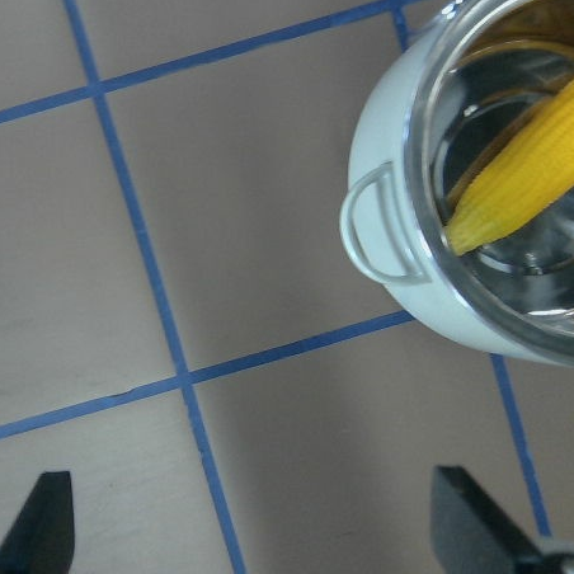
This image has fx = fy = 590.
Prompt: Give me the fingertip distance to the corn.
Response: 326 mm.

